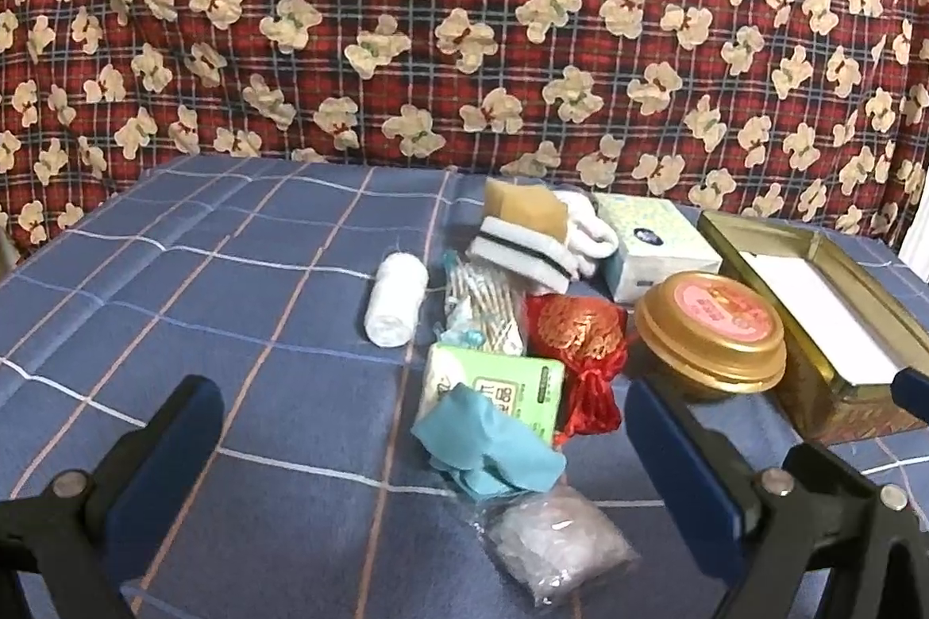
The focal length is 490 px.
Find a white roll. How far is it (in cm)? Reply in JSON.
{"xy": [398, 291], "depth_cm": 31.6}
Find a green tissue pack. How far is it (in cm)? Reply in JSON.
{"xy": [526, 387], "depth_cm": 22.5}
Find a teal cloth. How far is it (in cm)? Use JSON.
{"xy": [477, 445], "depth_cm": 19.2}
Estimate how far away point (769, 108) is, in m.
0.54
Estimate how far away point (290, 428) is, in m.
0.24
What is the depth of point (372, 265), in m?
0.40
